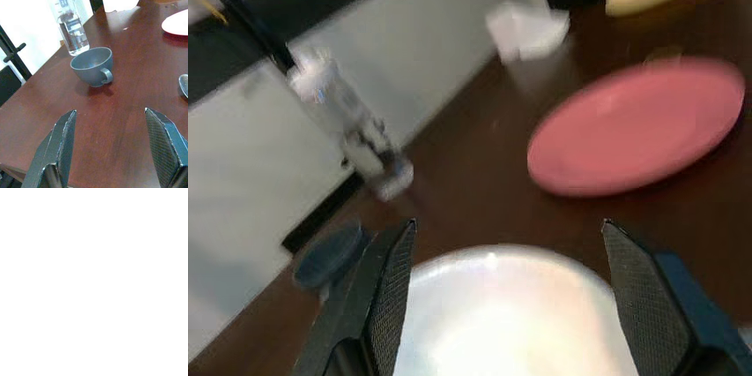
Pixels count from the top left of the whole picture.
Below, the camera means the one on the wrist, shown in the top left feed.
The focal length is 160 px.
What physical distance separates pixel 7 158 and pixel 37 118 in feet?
0.307

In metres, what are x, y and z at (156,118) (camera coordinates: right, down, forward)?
(0.036, 0.014, 0.092)

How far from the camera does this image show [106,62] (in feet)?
1.034

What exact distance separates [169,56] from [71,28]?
11.54 inches

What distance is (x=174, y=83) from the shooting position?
0.299 meters

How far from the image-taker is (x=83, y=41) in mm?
524

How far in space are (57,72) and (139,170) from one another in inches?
14.77

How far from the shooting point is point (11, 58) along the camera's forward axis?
1098 millimetres

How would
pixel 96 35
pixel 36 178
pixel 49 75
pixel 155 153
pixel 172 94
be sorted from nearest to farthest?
1. pixel 36 178
2. pixel 155 153
3. pixel 172 94
4. pixel 49 75
5. pixel 96 35

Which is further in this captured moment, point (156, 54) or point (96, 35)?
point (96, 35)

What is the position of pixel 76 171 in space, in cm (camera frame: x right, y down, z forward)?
(-2.5, 11.2, 23.1)

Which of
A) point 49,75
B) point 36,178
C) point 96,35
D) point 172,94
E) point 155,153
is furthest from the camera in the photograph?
point 96,35

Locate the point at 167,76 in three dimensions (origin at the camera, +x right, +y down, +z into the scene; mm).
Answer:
(148, -36, 322)

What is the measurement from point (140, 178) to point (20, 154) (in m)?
0.212

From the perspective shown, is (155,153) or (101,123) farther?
(101,123)

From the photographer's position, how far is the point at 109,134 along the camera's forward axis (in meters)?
0.260

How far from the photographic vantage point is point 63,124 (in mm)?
89

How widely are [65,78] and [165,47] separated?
0.276 metres

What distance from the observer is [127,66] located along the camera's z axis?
1.293 ft

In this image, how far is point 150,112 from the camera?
0.103 meters

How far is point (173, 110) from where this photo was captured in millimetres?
255

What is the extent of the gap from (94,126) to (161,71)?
18.8 centimetres

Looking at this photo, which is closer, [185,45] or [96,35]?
[185,45]
